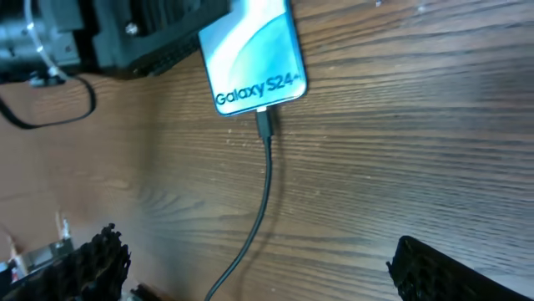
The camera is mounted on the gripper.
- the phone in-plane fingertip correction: 12 millimetres to the left, 49 millimetres up
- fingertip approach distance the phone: 143 millimetres
